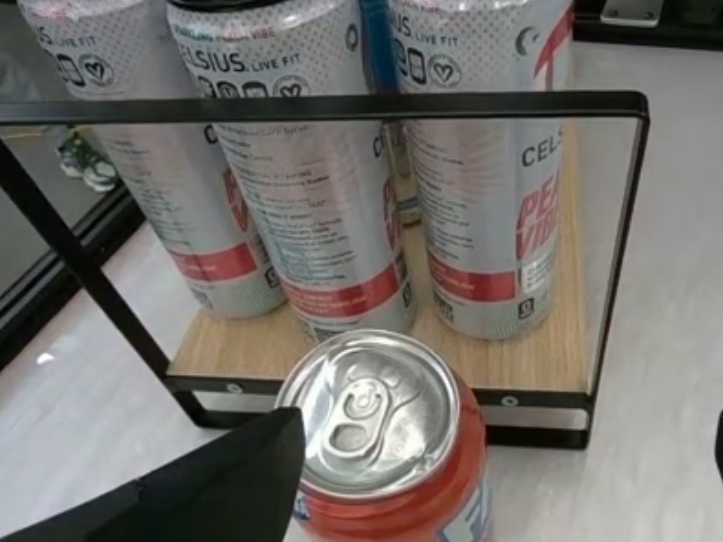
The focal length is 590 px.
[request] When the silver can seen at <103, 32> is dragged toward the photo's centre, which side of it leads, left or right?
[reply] Right.
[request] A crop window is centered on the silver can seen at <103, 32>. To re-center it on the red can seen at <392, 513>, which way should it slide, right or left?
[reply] Right.
